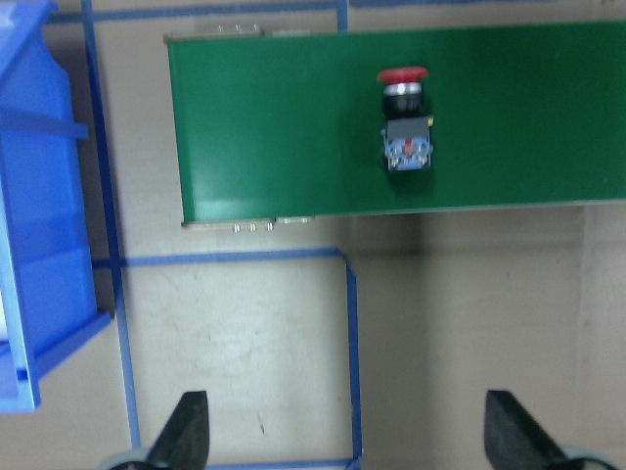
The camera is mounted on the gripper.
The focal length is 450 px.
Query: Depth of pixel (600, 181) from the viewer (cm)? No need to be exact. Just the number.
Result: 38
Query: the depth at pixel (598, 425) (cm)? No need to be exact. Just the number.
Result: 49
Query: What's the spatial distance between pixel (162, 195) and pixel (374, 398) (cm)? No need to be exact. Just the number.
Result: 31
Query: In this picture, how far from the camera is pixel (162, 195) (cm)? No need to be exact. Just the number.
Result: 45
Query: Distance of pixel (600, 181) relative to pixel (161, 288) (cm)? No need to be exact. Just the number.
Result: 42
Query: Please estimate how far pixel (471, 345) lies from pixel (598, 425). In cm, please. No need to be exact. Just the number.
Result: 17
